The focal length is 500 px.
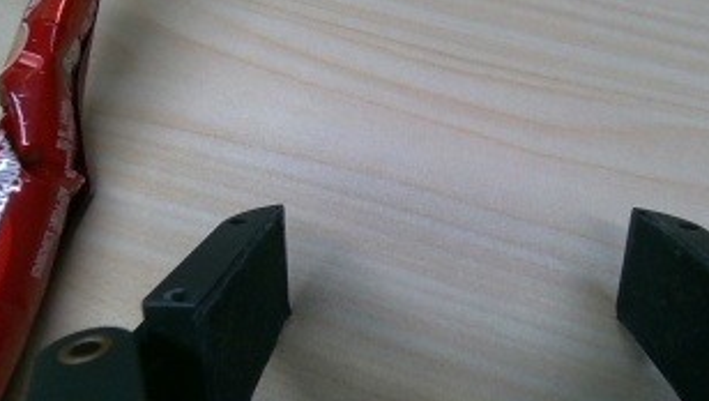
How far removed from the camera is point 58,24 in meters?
0.117

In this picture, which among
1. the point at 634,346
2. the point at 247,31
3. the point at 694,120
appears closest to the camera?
the point at 634,346

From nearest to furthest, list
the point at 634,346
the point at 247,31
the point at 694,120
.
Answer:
the point at 634,346, the point at 694,120, the point at 247,31

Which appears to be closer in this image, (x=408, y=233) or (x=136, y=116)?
(x=408, y=233)

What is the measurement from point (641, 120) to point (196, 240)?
11.3cm

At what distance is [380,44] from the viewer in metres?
0.140

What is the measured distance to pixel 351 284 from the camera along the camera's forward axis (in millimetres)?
109

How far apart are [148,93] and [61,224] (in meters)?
0.043

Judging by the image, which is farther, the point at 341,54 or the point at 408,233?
the point at 341,54

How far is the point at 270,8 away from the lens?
0.491 ft

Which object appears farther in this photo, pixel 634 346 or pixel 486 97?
pixel 486 97

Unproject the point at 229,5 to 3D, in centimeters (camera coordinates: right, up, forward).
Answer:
(-3.7, 5.7, 15.2)

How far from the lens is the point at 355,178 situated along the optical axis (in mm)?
121

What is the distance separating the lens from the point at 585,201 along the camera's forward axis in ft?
0.372

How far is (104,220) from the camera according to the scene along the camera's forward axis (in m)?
0.121

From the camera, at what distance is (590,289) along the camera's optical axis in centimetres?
10.4

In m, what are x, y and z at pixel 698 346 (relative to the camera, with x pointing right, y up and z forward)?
(0.049, -0.021, 0.066)

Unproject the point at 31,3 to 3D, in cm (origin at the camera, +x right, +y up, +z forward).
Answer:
(-7.3, 4.5, 12.0)

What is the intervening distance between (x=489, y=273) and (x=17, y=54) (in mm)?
112

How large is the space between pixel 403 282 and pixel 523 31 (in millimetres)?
82

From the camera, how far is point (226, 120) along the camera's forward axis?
0.432 feet

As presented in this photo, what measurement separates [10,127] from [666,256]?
0.415ft
